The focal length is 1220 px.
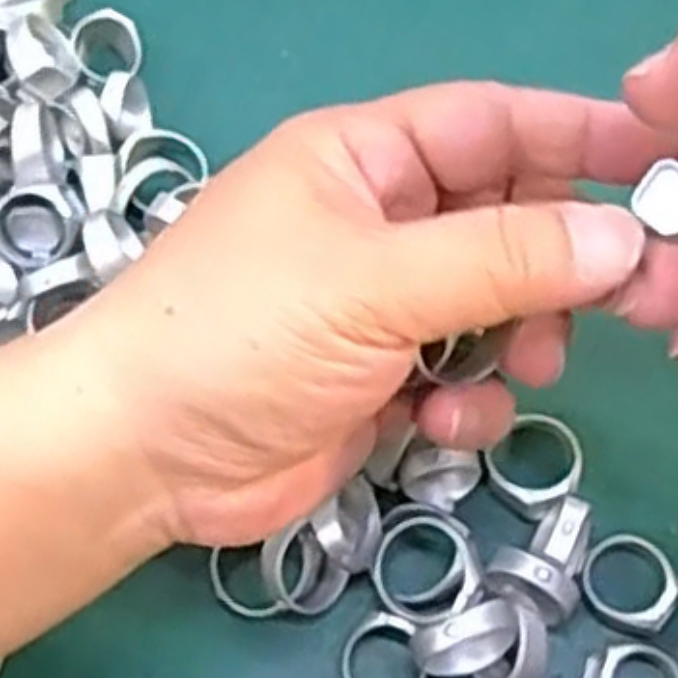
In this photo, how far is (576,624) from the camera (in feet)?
1.01

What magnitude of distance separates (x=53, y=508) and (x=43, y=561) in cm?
1.5

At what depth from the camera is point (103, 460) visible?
22.0 centimetres

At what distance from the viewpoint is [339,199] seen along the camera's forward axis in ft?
0.76

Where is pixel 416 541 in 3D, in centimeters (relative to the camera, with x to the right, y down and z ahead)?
(2.0, 5.1, 31.3)

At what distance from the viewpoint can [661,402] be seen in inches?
12.78

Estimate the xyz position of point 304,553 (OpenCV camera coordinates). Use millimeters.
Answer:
(-8, 52, 304)

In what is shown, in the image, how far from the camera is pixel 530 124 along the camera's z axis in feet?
0.80

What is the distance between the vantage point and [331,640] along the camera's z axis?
1.011ft

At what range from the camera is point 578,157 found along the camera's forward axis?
246 mm

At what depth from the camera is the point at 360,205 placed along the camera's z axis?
0.761 ft

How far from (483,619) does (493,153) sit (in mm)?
108

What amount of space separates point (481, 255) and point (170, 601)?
14.5 centimetres

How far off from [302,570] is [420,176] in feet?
0.36

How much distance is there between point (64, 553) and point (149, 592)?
0.278ft

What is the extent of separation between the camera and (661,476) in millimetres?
320

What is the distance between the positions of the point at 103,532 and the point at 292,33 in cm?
19.8

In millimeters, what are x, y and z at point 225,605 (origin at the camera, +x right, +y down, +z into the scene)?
(-28, 67, 313)
